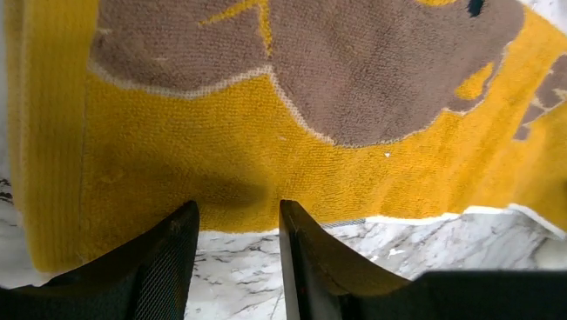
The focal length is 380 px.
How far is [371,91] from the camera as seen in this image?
15.9 centimetres

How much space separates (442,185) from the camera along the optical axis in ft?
0.769

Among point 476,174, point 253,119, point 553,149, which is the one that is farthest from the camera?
point 553,149

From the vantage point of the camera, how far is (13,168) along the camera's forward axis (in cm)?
10.4

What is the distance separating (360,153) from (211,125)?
0.077 meters

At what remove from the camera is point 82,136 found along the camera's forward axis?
4.19 inches

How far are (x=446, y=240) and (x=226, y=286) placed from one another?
0.661 feet

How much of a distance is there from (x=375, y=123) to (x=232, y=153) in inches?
2.71

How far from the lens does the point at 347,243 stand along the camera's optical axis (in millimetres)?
228

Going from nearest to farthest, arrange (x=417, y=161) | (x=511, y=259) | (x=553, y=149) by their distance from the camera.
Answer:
(x=417, y=161) → (x=553, y=149) → (x=511, y=259)

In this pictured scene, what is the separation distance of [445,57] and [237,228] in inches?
4.65

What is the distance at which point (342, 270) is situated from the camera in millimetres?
80

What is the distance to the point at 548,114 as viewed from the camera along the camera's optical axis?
0.266 m

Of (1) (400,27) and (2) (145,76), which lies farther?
(1) (400,27)

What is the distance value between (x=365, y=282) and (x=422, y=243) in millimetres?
238

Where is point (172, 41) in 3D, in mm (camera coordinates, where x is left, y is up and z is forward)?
(32, 34, 107)

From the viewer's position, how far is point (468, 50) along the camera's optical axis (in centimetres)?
17.7

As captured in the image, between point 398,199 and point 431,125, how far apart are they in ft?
0.148

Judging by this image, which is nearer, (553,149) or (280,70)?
(280,70)

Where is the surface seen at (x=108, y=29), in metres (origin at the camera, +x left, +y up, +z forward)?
(0.047, 0.035, 0.097)

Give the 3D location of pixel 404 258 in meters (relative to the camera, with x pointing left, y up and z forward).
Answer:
(-0.088, -0.073, 0.284)

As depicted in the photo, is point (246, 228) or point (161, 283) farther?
point (246, 228)

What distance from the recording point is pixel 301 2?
124mm
